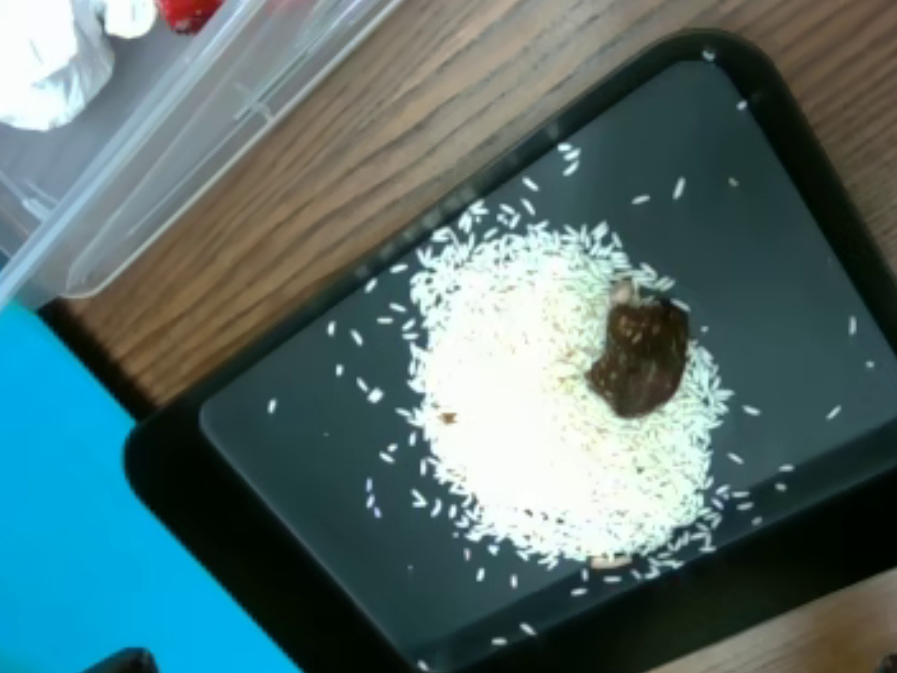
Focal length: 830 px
Give me the width of the black tray, please.
1: 4 inches 2: 3 inches 3: 2 inches 4: 8 inches
Answer:
4: 8 inches
What's the end-to-end length of the black tray?
1: 6 inches 2: 11 inches
Answer:
2: 11 inches
Give me the range from the camera to the black tray.
1: 4 inches 2: 11 inches 3: 7 inches
Answer:
2: 11 inches
Estimate the true distance between the black tray at (796, 220) and the rice at (518, 424).
1: 2 inches 2: 5 inches 3: 3 inches
Answer:
2: 5 inches
